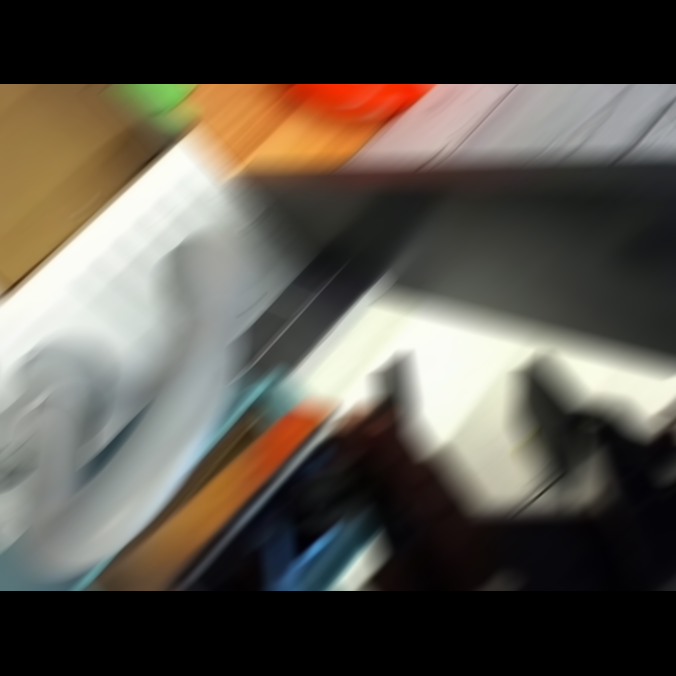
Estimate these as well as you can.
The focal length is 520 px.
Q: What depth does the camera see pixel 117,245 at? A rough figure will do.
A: It's roughly 33 centimeters from the lens.
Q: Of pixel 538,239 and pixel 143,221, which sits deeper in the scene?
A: I think pixel 143,221.
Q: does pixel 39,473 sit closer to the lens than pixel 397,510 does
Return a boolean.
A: false
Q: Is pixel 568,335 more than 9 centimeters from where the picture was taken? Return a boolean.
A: true
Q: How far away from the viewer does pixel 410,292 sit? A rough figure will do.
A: Pixel 410,292 sits about 27 centimeters away.
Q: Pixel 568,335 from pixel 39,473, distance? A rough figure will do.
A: Close to 21 centimeters.
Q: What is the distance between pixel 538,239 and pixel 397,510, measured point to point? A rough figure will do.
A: My estimate is 9 centimeters.
